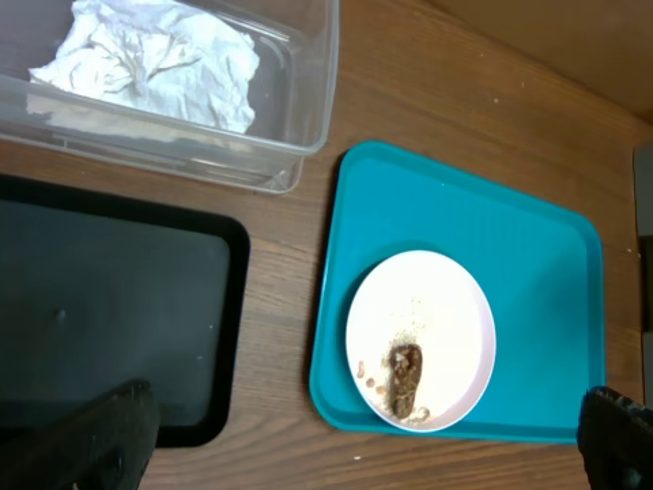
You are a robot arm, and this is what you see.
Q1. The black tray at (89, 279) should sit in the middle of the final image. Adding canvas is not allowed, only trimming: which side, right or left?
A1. right

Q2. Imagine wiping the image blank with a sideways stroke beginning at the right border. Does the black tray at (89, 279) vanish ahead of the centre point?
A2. no

